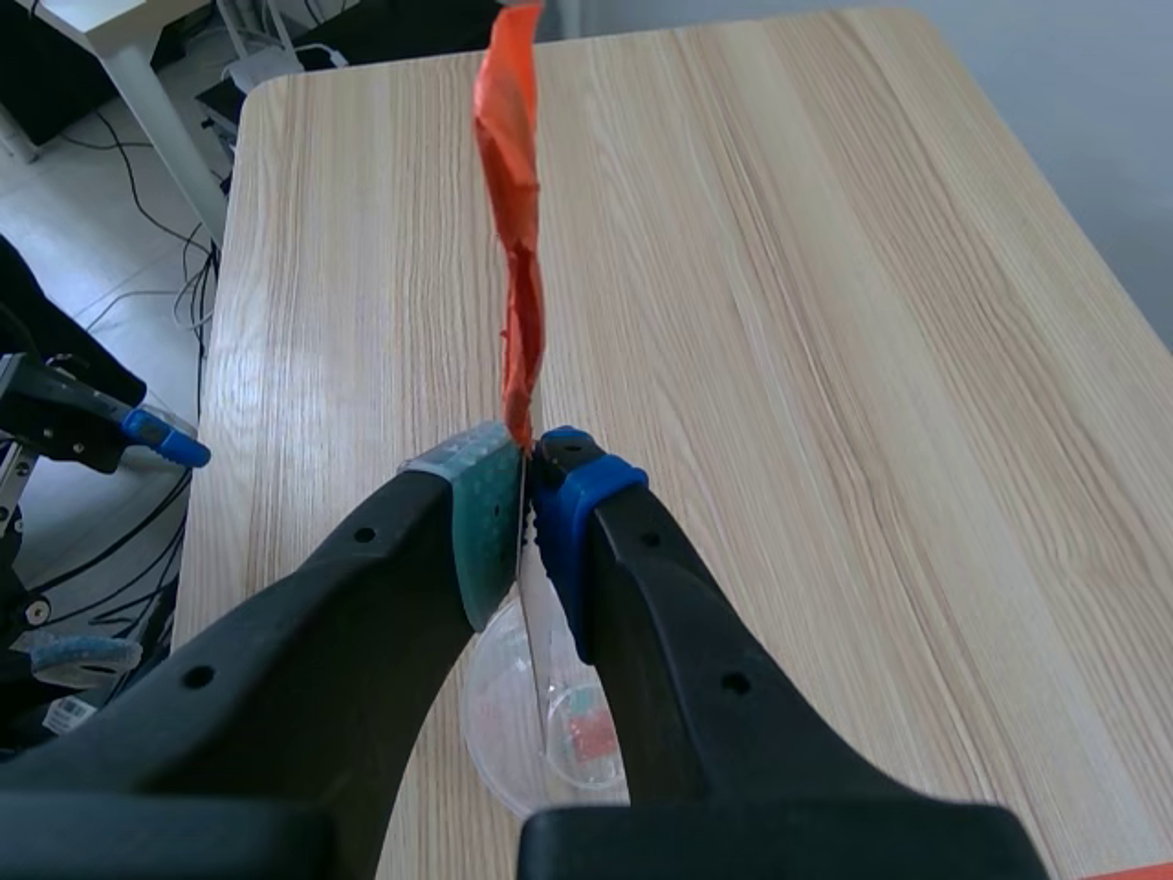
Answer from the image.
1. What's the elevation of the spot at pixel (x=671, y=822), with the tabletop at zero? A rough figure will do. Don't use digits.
thirty-two centimetres
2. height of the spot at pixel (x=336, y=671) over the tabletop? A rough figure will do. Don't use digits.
twenty-nine centimetres
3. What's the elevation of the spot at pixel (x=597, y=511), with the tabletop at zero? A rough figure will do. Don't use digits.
twenty-eight centimetres
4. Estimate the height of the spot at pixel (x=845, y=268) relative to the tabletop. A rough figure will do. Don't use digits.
zero centimetres
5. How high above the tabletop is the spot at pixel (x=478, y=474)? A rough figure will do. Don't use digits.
twenty-eight centimetres
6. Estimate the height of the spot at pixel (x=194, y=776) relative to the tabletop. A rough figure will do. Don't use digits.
thirty-one centimetres
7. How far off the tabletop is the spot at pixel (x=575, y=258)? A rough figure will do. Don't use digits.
zero centimetres
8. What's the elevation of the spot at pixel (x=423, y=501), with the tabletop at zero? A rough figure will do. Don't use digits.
twenty-nine centimetres
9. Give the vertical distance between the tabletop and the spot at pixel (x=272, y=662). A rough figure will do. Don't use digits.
thirty centimetres
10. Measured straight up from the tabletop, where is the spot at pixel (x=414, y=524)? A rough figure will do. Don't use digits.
twenty-nine centimetres
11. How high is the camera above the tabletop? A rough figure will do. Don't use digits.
thirty-seven centimetres
